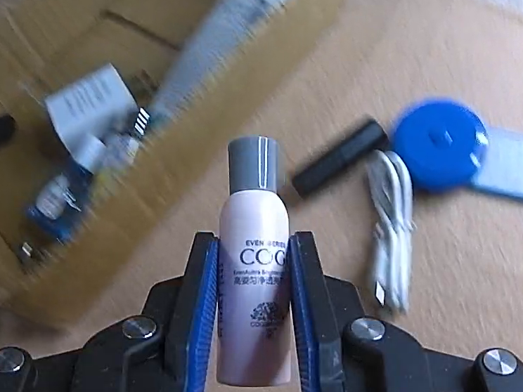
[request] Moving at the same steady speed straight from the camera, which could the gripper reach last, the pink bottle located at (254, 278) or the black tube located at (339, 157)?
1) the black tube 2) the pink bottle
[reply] 1
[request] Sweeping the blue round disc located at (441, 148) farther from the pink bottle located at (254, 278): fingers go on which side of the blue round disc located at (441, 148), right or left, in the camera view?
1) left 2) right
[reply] 1
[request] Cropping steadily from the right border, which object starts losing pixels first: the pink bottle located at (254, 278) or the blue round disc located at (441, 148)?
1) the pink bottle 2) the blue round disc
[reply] 2
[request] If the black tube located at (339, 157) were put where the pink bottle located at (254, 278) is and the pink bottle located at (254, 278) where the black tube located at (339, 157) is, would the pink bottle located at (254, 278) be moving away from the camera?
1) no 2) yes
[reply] 2
